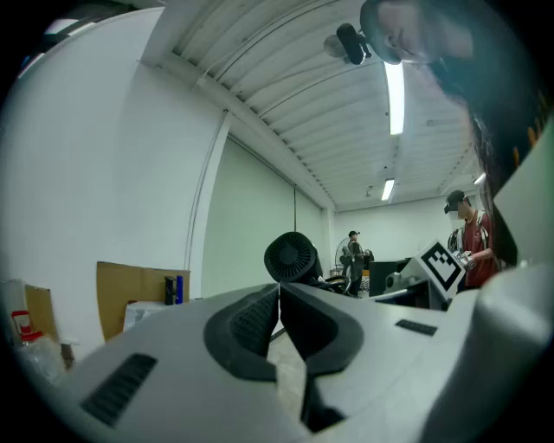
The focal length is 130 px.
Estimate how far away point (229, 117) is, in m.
1.205
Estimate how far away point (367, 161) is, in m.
2.168
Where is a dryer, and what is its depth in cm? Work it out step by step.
Location: (293, 258)
Endpoints: (268, 273), (310, 242)
Size in the image = √((310 − 268)² + (273 − 242)²) = 52 px
Actual size ≈ 6.8 cm
Depth = focal length × actual size ÷ size in the image = 130 × 6.8 ÷ 52 = 17.0 cm
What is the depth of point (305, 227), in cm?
287.3
